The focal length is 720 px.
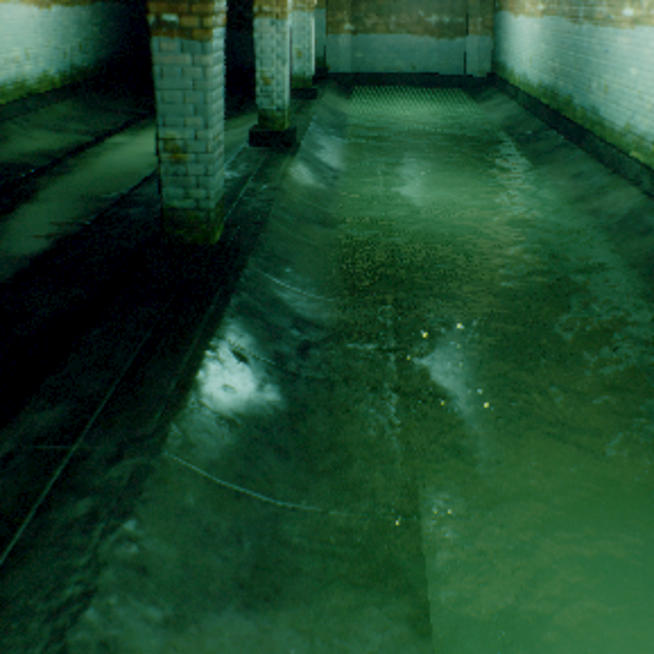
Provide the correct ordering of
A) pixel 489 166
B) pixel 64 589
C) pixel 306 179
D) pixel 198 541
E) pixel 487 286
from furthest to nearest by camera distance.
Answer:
pixel 489 166, pixel 306 179, pixel 487 286, pixel 198 541, pixel 64 589

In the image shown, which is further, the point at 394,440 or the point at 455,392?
the point at 455,392

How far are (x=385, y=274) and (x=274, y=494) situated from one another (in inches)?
127

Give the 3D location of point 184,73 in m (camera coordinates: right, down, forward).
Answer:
(-1.05, -1.86, 5.11)

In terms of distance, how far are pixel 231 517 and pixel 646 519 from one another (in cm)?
215

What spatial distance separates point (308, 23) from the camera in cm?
1406

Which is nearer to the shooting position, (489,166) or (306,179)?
(306,179)

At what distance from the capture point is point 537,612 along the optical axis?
3.49m

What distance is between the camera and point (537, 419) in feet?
15.9

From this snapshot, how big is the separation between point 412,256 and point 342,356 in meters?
2.58

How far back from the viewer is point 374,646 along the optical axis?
317cm

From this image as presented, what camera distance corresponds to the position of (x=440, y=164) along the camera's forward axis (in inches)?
451

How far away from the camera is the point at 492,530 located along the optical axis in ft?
12.9

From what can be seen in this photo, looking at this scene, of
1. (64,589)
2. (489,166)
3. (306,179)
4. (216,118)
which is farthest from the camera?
(489,166)

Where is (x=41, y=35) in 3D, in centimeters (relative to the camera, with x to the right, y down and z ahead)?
(-538, -551, 1311)

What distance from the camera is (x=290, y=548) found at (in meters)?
3.57

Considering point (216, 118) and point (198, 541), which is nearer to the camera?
point (198, 541)

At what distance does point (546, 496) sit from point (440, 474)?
589 millimetres

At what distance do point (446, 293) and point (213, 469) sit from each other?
3.45m

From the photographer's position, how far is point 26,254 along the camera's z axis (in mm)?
7527

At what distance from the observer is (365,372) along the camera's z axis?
5092mm

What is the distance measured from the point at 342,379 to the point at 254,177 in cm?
429

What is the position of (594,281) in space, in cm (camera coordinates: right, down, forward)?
(246, -44, 659)
